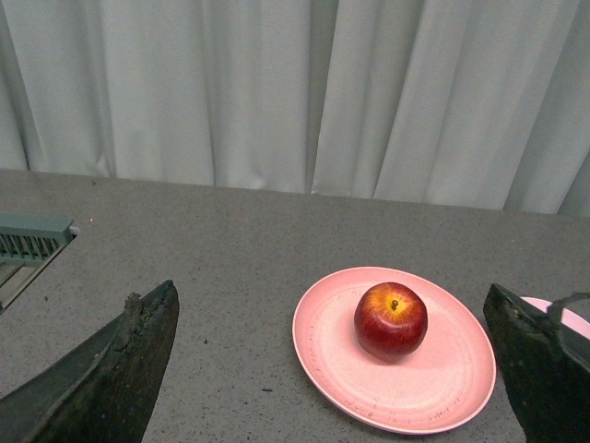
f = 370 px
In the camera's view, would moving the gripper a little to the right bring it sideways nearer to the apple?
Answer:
yes
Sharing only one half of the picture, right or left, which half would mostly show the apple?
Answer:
right
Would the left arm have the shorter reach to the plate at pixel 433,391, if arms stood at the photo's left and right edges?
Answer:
no
